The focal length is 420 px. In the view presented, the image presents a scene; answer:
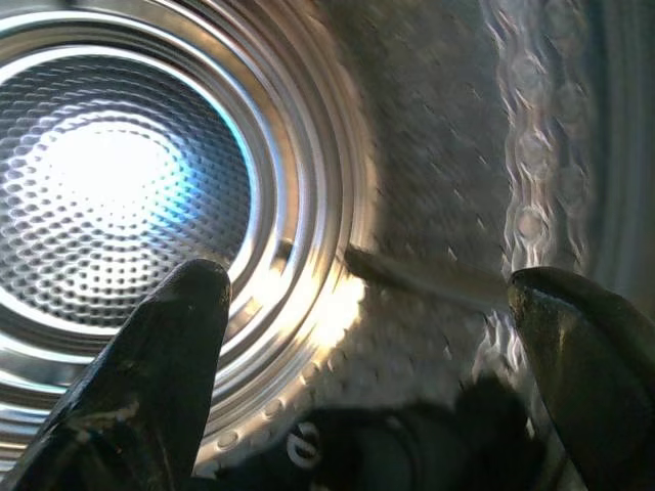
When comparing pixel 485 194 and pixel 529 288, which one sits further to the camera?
pixel 485 194

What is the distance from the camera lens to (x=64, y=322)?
0.461 metres

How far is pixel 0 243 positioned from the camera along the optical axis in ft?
1.409

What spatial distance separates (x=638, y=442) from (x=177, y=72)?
52.2 cm

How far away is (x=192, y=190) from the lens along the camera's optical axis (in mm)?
500

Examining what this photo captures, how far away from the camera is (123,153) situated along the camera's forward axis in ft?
1.522

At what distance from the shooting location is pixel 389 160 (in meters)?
0.508

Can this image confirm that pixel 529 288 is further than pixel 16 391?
No

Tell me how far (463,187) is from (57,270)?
1.433 ft

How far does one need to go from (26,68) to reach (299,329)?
1.310ft

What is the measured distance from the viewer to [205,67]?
48.0 cm

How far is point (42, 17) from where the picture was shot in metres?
0.401

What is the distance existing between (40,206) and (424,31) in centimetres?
43.1

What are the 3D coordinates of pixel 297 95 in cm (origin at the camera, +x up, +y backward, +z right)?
(18.2, -50.9, -4.1)

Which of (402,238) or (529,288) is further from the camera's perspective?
(402,238)

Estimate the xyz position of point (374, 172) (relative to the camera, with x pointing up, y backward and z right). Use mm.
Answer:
(91, -526, 54)

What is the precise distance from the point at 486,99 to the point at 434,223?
0.484 feet

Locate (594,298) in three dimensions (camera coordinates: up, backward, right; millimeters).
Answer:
(-10, -75, 48)

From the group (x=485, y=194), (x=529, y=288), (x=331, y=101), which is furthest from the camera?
(x=331, y=101)

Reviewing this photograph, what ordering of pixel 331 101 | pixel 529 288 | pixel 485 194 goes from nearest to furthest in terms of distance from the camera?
pixel 529 288, pixel 485 194, pixel 331 101

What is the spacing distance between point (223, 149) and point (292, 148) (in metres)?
0.084

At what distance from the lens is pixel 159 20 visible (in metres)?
0.434

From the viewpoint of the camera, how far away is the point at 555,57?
27.9 cm
